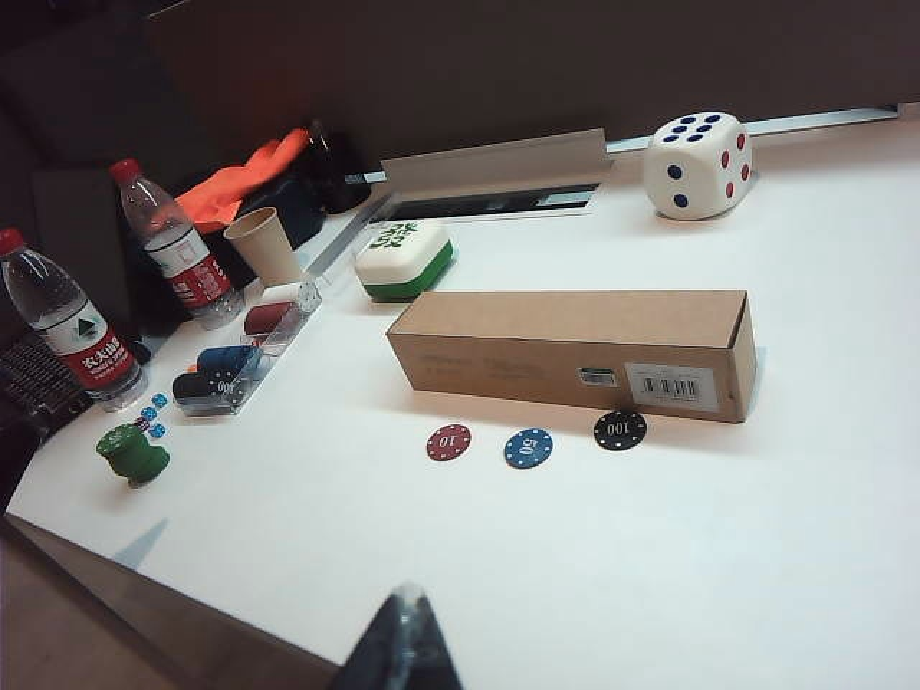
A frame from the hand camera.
Input: Please say whether the box at pixel (663, 351) lies to the right of the robot's hand.
Output: Yep.
Input: Please say whether the black chip at pixel (618, 430) lies to the right of the robot's hand.
Output: Yep.
Input: Please say whether the blue chip at pixel (528, 446) lies to the right of the robot's hand.
Output: Yep.
Input: How far are the gripper fingertips from the red chip at pixel (449, 442)? I need it in centimetres. Number only.
Output: 44.4
Input: how far is the black chip at pixel (618, 430) in front of gripper along the direction its pointing
I need it in centimetres. Number only.
Output: 31.7
Input: Please report the distance between the lens and the blue chip at pixel (528, 446). I need it in centimetres. Number only.
Output: 50.1
Input: If the hand keeps moving straight where it points, how far until the fingertips are level with the box at pixel (663, 351)? I need it in centimetres. Number only.
Output: 31.4
